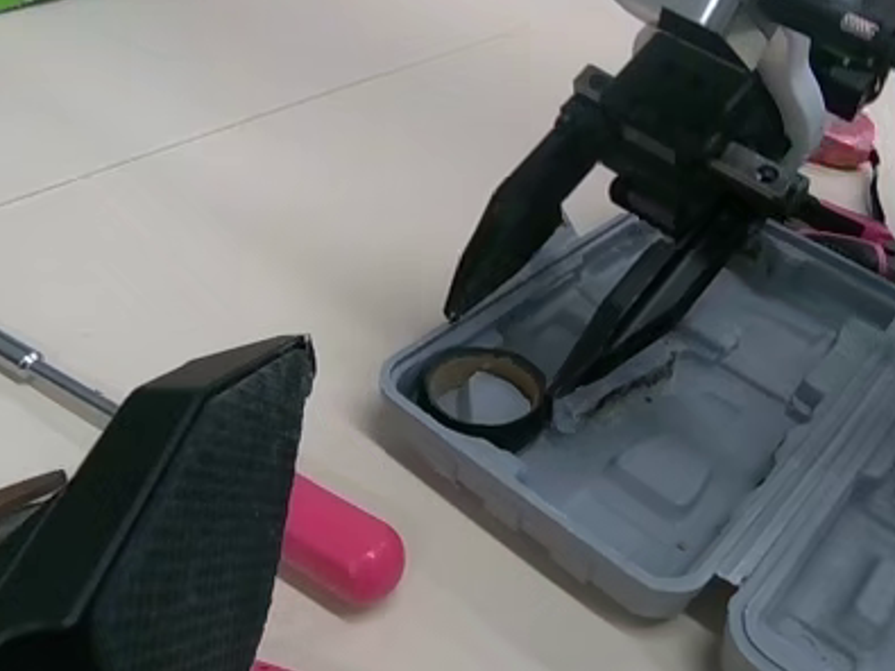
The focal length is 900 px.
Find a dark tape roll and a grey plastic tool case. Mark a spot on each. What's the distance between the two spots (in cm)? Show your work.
Dark tape roll: at (447, 370), depth ≈ 29.7 cm
Grey plastic tool case: at (760, 456), depth ≈ 29.5 cm
Difference across the image ≈ 10.6 cm
Depth difference = 29.7 - 29.5 = 0.2 cm
Straight-line distance = √(difference across the image² + depth difference²) = √(10.6² + 0.2²) = 10.6 cm
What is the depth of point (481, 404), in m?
0.292
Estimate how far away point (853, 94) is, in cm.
26.3
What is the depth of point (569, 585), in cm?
25.2
